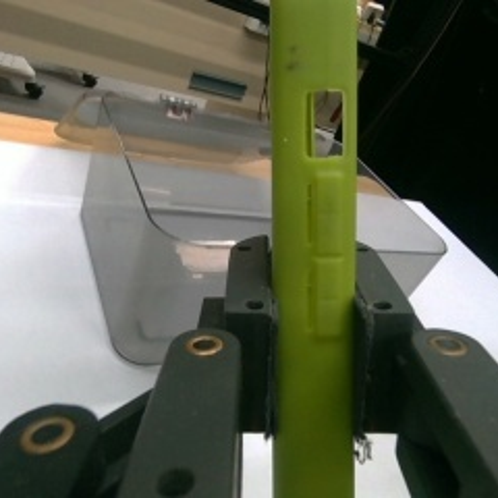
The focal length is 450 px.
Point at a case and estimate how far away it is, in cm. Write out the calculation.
Pixel: (316, 258)
Edge pixels: (272, 249), (355, 249)
Apparent size = 355 − 272 = 83 px
Real size ≈ 1.5 cm
Distance = focal length × real size ÷ apparent size = 450 × 1.5 ÷ 83 = 8.1 cm
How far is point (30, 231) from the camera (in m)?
0.32
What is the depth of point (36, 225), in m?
0.33
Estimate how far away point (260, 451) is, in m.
0.26
